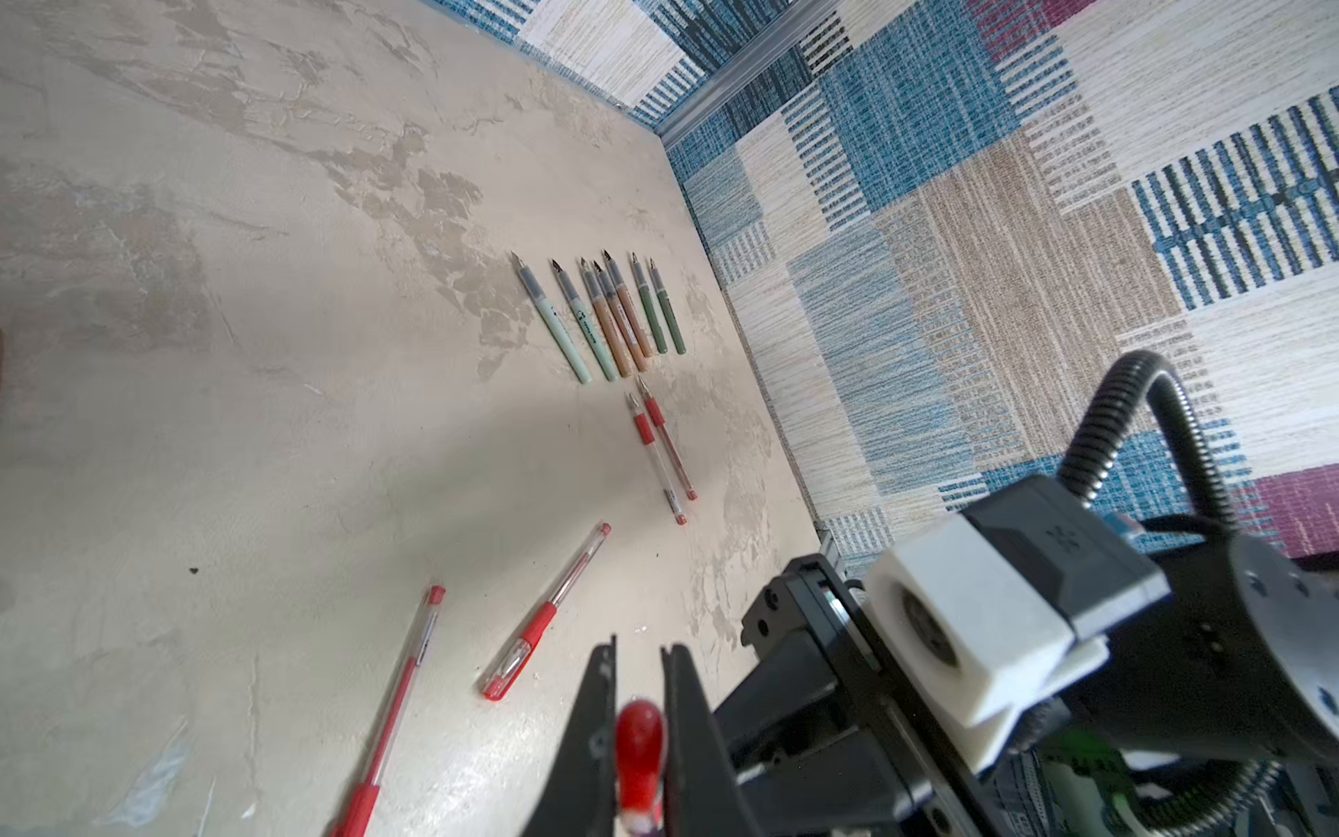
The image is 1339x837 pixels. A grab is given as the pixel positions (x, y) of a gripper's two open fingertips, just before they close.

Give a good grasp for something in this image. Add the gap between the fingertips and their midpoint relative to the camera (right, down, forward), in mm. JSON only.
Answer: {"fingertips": [[527, 585], [563, 630]], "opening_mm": 42, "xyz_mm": [-67, 131, 322]}

